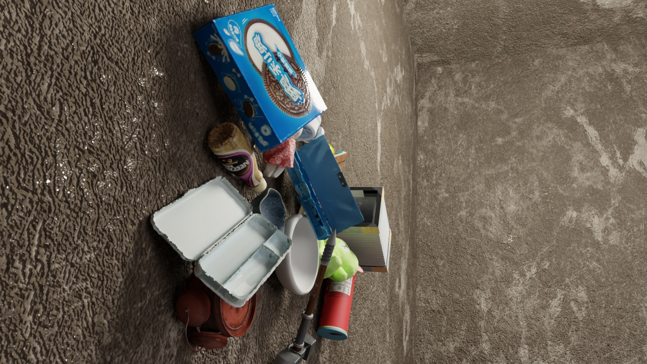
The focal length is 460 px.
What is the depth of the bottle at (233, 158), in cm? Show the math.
Edges: (215, 125), (260, 192)
Physical size ≈ 14.8 cm
Apparent size = √((260 − 215)² + (192 − 125)²) = 81 px
Depth = focal length × physical size ÷ apparent size = 460 × 14.8 ÷ 81 = 84.0 cm
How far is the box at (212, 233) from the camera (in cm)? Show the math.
Edges: (163, 206), (256, 292)
Physical size ≈ 20.1 cm
Apparent size = √((256 − 163)² + (292 − 206)²) = 127 px
Depth = focal length × physical size ÷ apparent size = 460 × 20.1 ÷ 127 = 72.8 cm
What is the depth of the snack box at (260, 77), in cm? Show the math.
Edges: (222, 16), (291, 136)
Physical size ≈ 25.9 cm
Apparent size = √((291 − 222)² + (136 − 16)²) = 138 px
Depth = focal length × physical size ÷ apparent size = 460 × 25.9 ÷ 138 = 86.3 cm
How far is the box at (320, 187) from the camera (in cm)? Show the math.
Edges: (302, 145), (342, 230)
Physical size ≈ 21.4 cm
Apparent size = √((342 − 302)² + (230 − 145)²) = 94 px
Depth = focal length × physical size ÷ apparent size = 460 × 21.4 ÷ 94 = 104.7 cm
